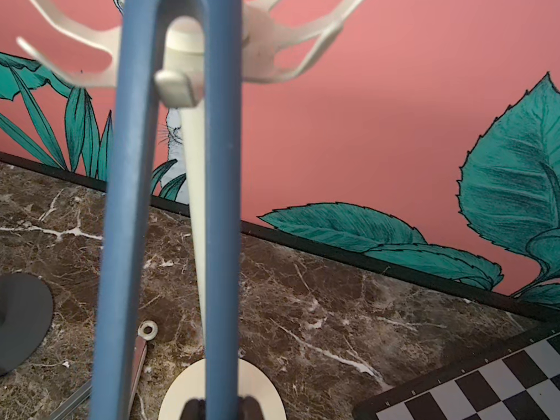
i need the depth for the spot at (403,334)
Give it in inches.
The camera is 19.8 in from the spot at (403,334).
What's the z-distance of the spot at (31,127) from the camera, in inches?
It's 23.2 in away.
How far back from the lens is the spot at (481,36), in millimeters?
I'd say 380 mm.
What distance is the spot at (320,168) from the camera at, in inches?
20.4 in or so.
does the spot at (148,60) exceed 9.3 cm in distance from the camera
No
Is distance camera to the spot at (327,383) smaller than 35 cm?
No
